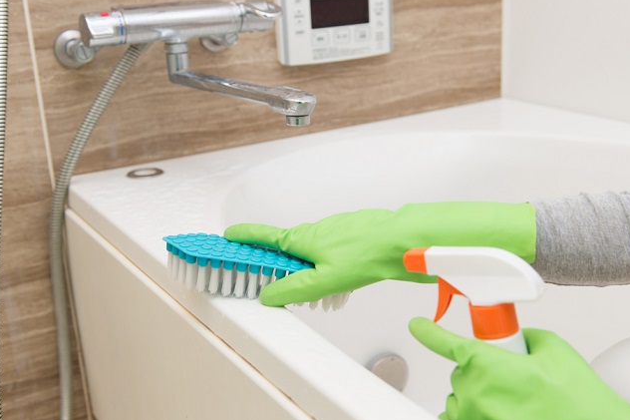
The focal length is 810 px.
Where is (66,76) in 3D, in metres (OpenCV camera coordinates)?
(-0.32, -0.17, 1.04)

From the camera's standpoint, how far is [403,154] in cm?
120

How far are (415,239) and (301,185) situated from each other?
1.62 ft

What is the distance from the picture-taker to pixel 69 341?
1087 mm

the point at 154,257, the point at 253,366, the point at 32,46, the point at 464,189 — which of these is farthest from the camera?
the point at 464,189

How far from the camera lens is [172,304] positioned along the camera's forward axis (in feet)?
2.54

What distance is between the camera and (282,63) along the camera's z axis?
1182 mm

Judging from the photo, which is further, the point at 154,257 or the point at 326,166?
the point at 326,166

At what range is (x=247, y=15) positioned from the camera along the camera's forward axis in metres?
1.02

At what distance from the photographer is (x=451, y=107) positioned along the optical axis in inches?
54.2

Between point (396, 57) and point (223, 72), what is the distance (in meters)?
0.30

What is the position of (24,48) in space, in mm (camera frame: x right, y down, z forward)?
(-358, -199, 1012)

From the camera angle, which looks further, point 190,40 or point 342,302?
point 190,40

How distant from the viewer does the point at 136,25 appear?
3.14 feet

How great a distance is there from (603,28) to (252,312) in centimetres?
82

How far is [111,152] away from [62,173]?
0.10 m

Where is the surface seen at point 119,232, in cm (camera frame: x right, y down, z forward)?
(-21, 2, 88)

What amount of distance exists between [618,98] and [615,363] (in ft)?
2.27

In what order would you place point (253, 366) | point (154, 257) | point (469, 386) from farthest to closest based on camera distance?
point (154, 257), point (253, 366), point (469, 386)

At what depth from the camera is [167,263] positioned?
2.48 feet

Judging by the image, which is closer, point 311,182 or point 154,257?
point 154,257

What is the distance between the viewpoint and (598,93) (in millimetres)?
1259

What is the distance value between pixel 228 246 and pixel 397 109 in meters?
0.68
